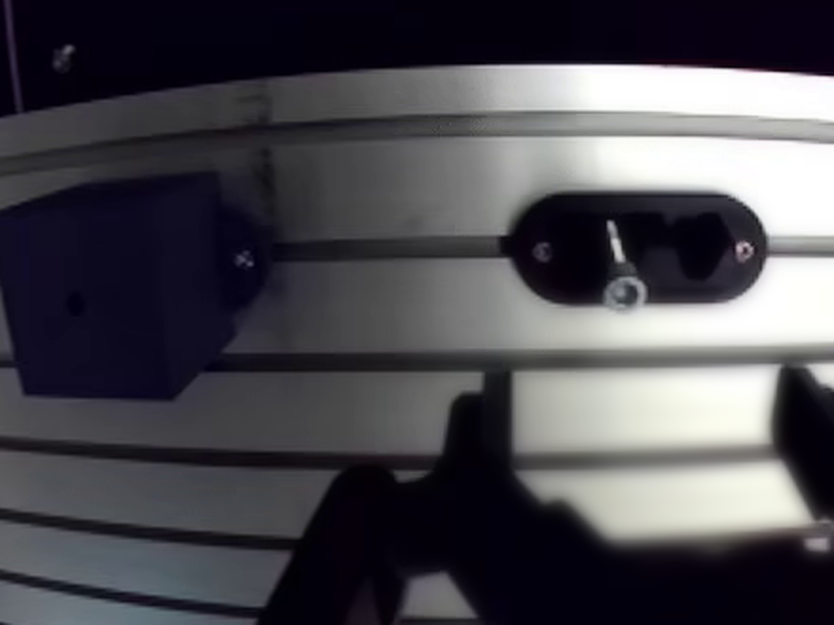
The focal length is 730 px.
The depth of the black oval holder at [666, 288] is 29 centimetres.
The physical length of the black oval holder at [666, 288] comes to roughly 11 centimetres.
